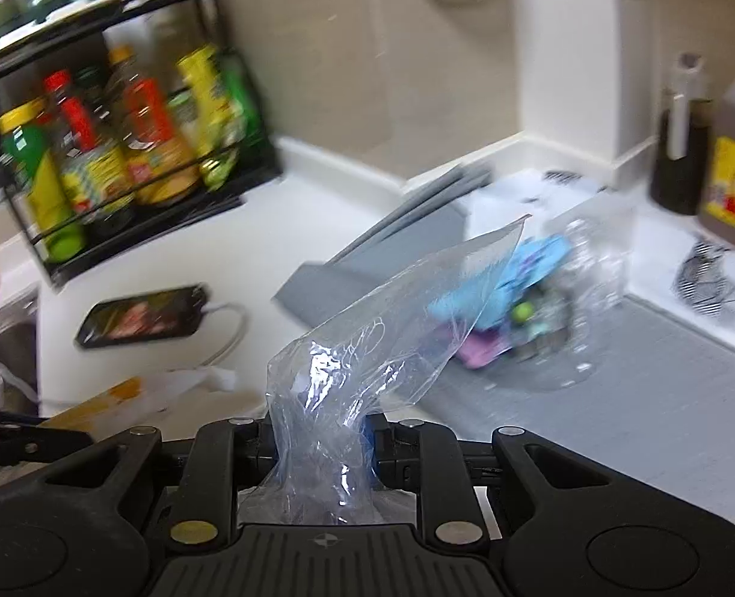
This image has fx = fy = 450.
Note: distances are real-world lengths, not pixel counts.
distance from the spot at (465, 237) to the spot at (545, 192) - 15.4 cm.
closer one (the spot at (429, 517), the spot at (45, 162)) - The spot at (429, 517).
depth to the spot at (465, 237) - 46.4 cm.
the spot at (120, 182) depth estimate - 57.0 cm.
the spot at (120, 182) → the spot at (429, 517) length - 65.8 cm.
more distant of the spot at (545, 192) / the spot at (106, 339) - The spot at (545, 192).
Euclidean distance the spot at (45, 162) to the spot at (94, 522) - 63.1 cm.
